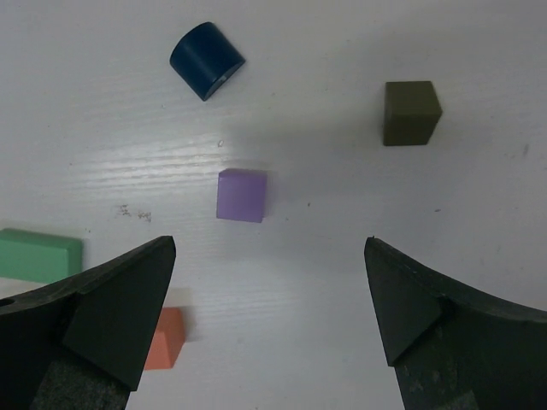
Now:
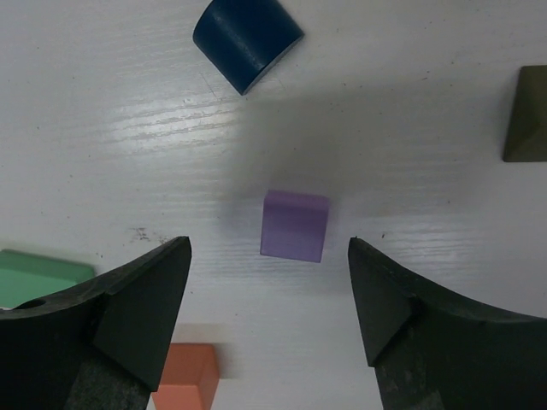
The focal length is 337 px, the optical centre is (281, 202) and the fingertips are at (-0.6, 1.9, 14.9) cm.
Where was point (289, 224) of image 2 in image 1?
[237, 192]
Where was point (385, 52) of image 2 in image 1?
[299, 73]
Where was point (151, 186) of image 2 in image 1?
[133, 170]
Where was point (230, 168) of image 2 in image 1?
[193, 155]
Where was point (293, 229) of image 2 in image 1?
[241, 196]
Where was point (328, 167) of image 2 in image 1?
[265, 152]
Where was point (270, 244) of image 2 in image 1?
[224, 209]
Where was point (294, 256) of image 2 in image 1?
[242, 218]
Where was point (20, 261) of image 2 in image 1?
[19, 236]
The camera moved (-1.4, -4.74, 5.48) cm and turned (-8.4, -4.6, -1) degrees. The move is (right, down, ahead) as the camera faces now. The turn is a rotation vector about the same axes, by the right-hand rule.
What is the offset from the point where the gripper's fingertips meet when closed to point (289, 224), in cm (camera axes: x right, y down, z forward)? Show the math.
Same point in image 1: (237, 192)
Lens distortion: small
With the camera's turn undone = (237, 192) rotated by (8.4, 4.6, 1) degrees = (264, 142)
Shift in y = 142 - 224 = -82 px
Pixels from centre = 142 - 202 = -60 px
Depth = (focal length × move down - pixels from centre × move ahead) / shift = (337 × (-4.74) - (-60) × 5.48) / (-82) = (-1597.38 - (-328.8)) / (-82) = -1268.58 / (-82) = 15.5 cm
Right of the camera = (x - centre x) × depth / focal length = (289 - 281) × 15.5 / 337 = 0.4 cm
Down from the camera = (y - centre y) × depth / focal length = (224 - 202) × 15.5 / 337 = 1.0 cm
From the fingertips = (right, down, depth) - fingertips = (0.4, 1.0, 15.5) - (-0.6, 1.9, 14.9) = (1.0, -0.9, 0.6) cm
Between the fingers? maybe
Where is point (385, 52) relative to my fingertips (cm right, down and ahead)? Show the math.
Same point in image 1: (299, 73)
Lens distortion: small
With the camera's turn undone = (299, 73) rotated by (8.4, 4.6, 1) degrees = (332, 12)
Shift in x = 332 - 385 = -53 px
Pixels from centre = 332 - 281 = 51 px
Depth = (focal length × move right - pixels from centre × move ahead) / shift = (337 × (-1.4) - 51 × 5.48) / (-53) = (-471.8 - 279.48) / (-53) = -751.28 / (-53) = 14.2 cm
Right of the camera = (x - centre x) × depth / focal length = (385 - 281) × 14.2 / 337 = 4.4 cm
Down from the camera = (y - centre y) × depth / focal length = (52 - 202) × 14.2 / 337 = -6.3 cm
From the fingertips = (right, down, depth) - fingertips = (4.4, -6.3, 14.2) - (-0.6, 1.9, 14.9) = (5.0, -8.2, -0.7) cm
Between the fingers? no
